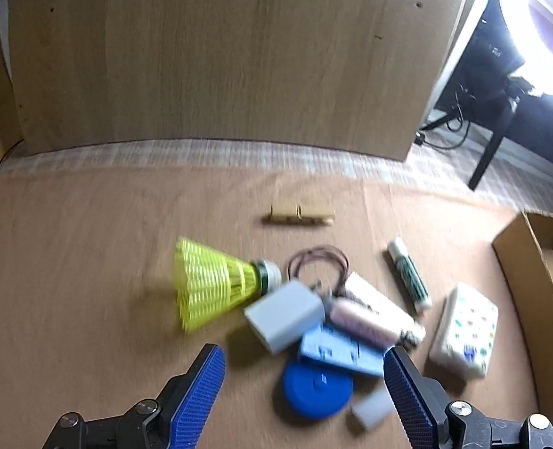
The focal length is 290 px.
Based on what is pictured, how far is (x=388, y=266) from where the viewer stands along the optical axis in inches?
9.91

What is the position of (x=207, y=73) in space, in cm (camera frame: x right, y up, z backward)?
(-7.8, 16.9, -28.3)

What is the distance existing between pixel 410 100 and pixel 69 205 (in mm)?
406

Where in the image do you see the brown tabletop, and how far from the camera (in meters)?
[68,327], 0.187 meters

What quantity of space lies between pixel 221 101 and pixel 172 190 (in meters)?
0.116

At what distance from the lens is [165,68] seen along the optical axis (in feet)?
0.898

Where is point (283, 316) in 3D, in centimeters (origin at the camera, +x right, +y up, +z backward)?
(0.4, -6.1, -18.4)

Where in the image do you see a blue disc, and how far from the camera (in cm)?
(312, 388), 17.0 cm

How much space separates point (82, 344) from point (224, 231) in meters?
0.161

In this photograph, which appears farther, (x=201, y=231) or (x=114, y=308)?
(x=201, y=231)

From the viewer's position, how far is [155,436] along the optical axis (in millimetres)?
59

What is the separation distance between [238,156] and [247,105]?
0.199ft

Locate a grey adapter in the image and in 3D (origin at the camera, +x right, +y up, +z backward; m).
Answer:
[284,322], at (0.005, -0.064, -0.182)

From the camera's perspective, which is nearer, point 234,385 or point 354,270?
point 234,385

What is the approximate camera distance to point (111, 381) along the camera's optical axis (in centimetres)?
16.8

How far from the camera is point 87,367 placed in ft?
0.561

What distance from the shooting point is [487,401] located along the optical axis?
17.3 centimetres

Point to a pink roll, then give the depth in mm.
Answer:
(362,322), 195 mm

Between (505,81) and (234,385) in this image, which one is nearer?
(234,385)

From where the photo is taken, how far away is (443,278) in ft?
0.818

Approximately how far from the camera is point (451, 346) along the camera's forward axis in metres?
0.180
